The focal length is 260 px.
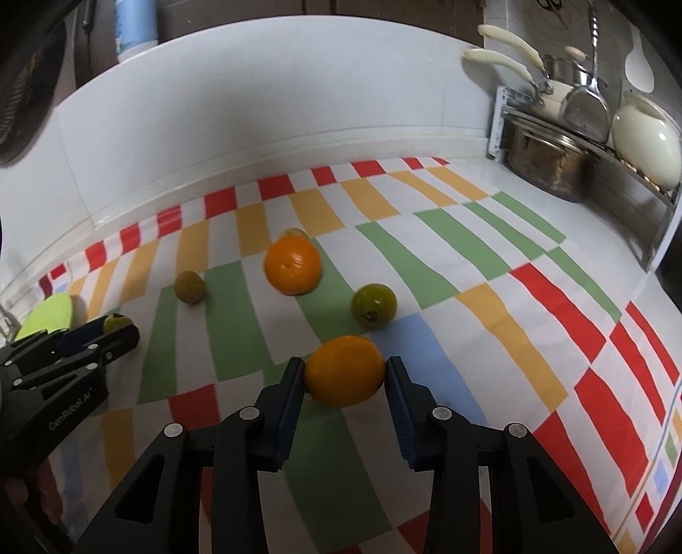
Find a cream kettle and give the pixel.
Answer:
(648, 145)

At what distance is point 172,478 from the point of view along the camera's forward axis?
42 millimetres

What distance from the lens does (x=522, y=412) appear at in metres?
0.116

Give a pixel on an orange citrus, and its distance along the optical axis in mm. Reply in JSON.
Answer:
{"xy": [344, 373], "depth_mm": 105}

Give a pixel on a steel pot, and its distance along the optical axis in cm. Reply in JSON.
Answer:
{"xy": [550, 162], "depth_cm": 30.3}

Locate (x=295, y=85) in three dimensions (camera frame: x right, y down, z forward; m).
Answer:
(-0.065, -0.268, 0.256)

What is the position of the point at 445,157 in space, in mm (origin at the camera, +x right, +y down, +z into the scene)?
(180, -245, 405)

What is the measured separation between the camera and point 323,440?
0.118 meters

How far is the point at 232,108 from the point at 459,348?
352 mm

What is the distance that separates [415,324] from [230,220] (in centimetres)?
23.1

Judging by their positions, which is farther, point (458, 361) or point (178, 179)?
point (178, 179)

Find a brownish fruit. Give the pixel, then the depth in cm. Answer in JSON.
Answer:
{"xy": [190, 288], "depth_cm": 17.3}

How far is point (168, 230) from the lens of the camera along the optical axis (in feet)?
0.892

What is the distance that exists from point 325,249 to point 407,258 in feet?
0.229

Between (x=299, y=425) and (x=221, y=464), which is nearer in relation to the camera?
(x=221, y=464)

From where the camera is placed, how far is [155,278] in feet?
0.694

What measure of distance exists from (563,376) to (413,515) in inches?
5.19

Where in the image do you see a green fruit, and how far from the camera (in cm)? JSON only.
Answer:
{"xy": [374, 305], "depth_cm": 15.3}

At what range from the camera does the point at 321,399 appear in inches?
4.32

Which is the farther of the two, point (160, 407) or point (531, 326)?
point (531, 326)

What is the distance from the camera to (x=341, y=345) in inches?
4.39

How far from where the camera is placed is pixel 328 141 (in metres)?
0.327
